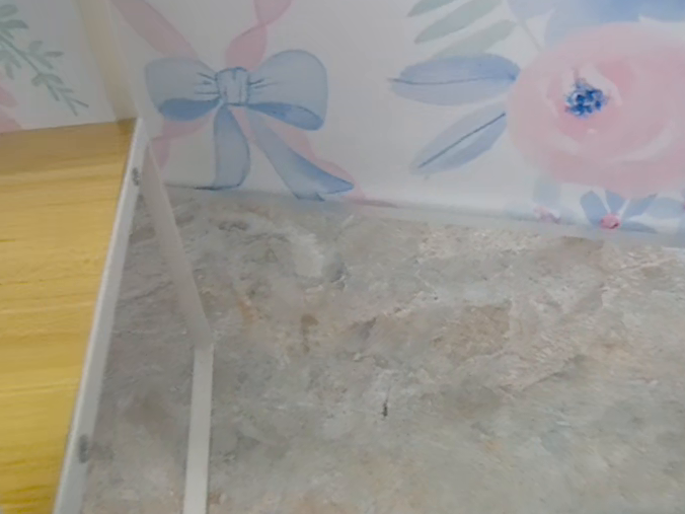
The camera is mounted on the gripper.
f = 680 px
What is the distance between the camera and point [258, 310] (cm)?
45.8 cm
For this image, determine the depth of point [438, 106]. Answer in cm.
48.7 cm
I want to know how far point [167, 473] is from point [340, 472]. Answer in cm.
9.5 cm
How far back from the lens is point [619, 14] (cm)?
41.9 cm
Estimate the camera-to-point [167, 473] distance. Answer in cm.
38.0 cm
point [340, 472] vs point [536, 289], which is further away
Point [536, 289]
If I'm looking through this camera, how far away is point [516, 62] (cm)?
45.4 cm
